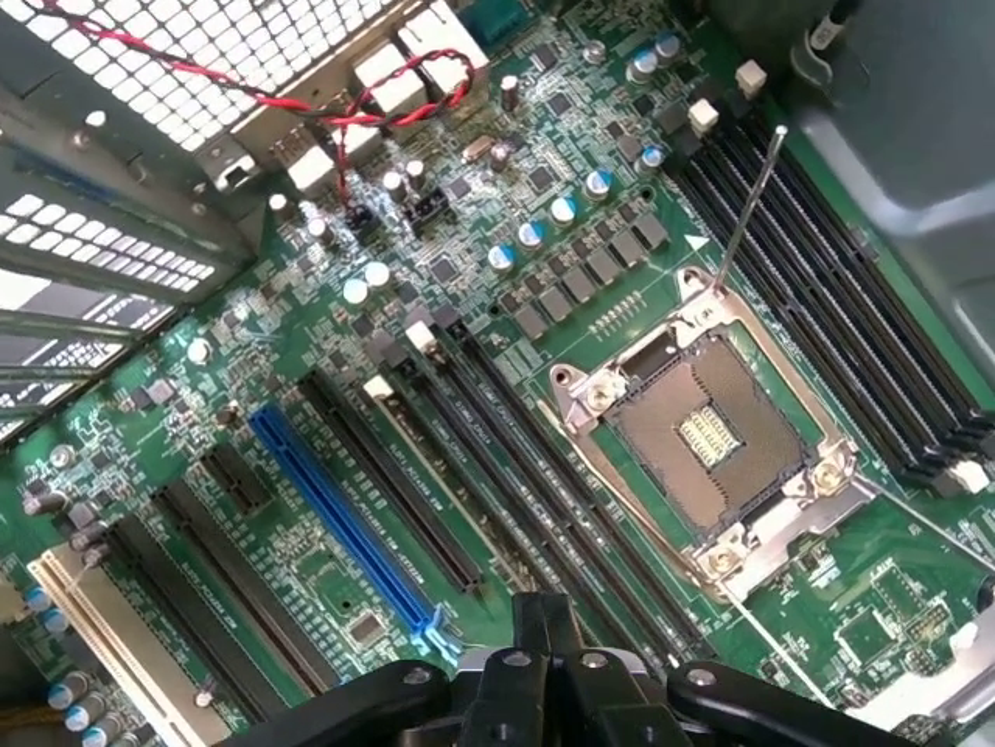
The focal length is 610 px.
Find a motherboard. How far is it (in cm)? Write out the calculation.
Location: (478, 385)
Edge pixels: (113, 374), (976, 370)
Size in the image = √((976 - 113)² + (374 - 370)²) = 863 px
True size ≈ 30.4 cm
Distance = focal length · true size / size in the image = 610 · 30.4 / 863 = 21.5 cm
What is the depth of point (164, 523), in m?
0.210
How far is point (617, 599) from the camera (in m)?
0.211
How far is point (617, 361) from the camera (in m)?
0.207
